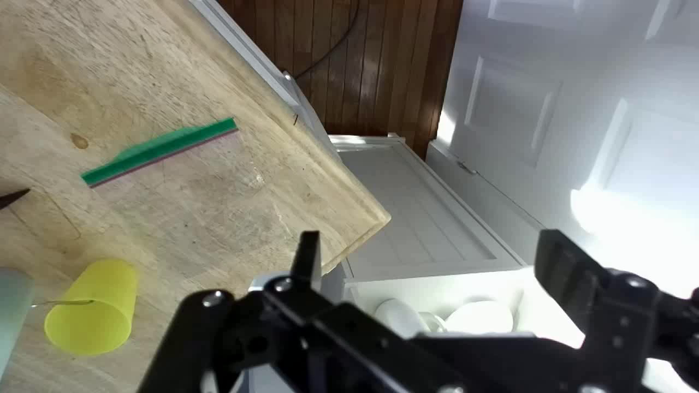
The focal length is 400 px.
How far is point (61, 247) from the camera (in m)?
0.450
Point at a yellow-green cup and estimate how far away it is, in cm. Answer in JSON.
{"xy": [86, 328], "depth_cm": 43.2}
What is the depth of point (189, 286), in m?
0.514
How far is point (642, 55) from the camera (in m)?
0.688
